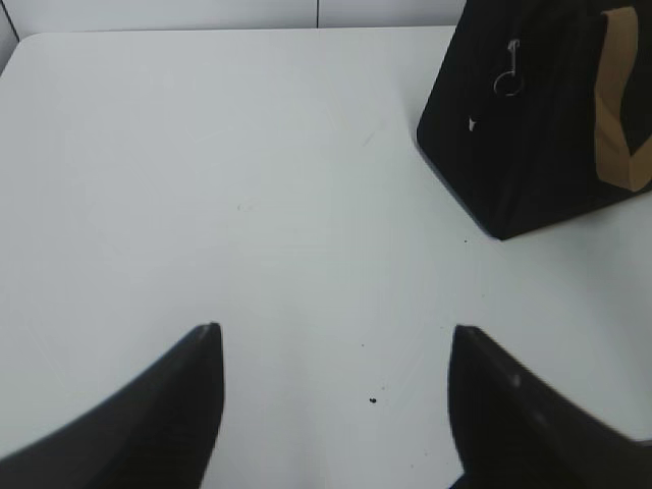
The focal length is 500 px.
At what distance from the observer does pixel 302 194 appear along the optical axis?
1.563ft

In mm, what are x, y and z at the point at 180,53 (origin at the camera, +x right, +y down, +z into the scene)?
(-184, -221, 641)

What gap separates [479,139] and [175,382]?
38.5 centimetres

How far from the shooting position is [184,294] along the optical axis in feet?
1.308

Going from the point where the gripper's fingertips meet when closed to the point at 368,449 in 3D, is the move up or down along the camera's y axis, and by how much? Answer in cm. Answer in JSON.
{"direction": "down", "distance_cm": 11.1}

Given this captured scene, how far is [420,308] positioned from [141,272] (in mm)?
228

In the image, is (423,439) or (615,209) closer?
(423,439)

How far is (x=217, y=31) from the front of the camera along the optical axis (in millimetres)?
682

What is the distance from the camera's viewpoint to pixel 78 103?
1.846 feet

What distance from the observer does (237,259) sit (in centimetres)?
42.3

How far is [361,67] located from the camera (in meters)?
0.629

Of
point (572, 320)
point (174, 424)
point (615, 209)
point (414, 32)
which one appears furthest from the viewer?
point (414, 32)

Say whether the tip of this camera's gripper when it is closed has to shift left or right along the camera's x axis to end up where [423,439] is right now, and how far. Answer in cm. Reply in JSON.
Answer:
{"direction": "right", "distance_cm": 6.1}

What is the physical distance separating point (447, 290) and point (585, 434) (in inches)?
13.32

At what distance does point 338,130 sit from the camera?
0.543 m

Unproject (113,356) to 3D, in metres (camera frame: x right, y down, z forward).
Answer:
(-0.153, 0.092, 0.363)

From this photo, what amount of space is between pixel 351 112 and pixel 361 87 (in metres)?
0.053

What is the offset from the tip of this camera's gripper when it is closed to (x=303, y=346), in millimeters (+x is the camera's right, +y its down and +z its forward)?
(-19, 57, 251)

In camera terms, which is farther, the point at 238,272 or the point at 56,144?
the point at 56,144

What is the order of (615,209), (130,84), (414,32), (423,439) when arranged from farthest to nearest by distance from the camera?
(414,32)
(130,84)
(615,209)
(423,439)

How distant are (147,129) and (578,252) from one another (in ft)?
1.435

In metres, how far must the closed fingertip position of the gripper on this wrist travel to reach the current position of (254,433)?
0.238

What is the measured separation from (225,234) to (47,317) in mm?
149

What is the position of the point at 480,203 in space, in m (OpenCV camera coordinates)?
(0.136, -0.022, 0.444)

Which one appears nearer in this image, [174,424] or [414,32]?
[174,424]

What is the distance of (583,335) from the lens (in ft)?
1.253

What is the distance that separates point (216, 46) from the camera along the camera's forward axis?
654mm
